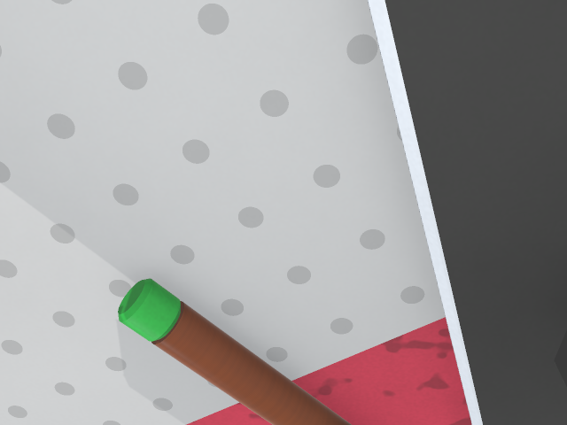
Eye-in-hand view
**Question:** If I'm looking through this camera, how far away is the pen at column 219, row 358, in centimeters? Reply in plain English.
**Answer:** I'd say 11.4 centimetres.

**Question:** Tell me by how much the spot at pixel column 54, row 388 is farther from the camera than the phone at column 522, row 174. [centimeters] Reply in plain English.
**Answer:** My estimate is 4.4 centimetres.

**Question:** Estimate the distance from the camera to the spot at pixel column 237, row 231. [centimeters] Reply in plain English.
**Answer:** It's roughly 10.7 centimetres from the lens.

**Question:** How far back from the lens is the spot at pixel column 403, row 114, in centimeters? Reply in plain English.
**Answer:** Depth: 8.6 centimetres.

**Question:** what is distance between the pen at column 219, row 358 and the spot at pixel column 237, row 231
[centimeters] Reply in plain English.
**Answer:** Estimated: 2.6 centimetres.

**Question:** How far from the camera would you say the spot at pixel column 443, row 45 is, in centimeters? Reply in plain English.
**Answer:** Somewhere near 7.9 centimetres.

